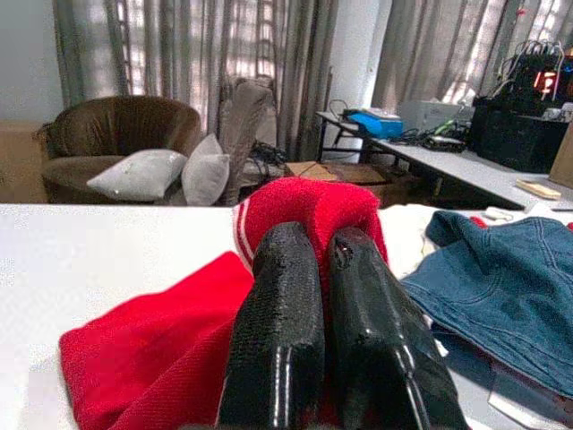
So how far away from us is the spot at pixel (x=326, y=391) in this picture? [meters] ~0.064 m
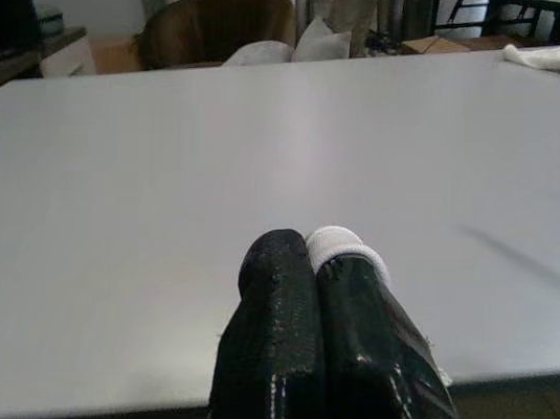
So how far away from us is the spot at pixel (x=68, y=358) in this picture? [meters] ~0.214 m
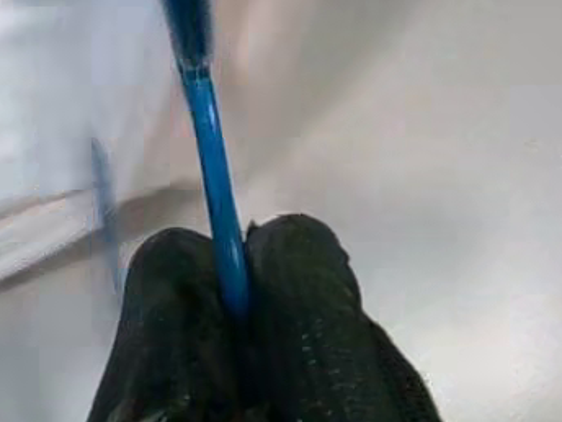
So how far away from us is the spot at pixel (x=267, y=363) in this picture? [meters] ~0.068 m
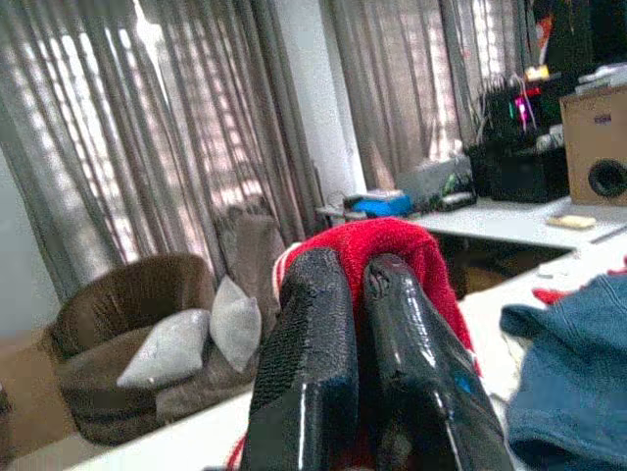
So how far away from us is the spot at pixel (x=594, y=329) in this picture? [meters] ~0.475 m
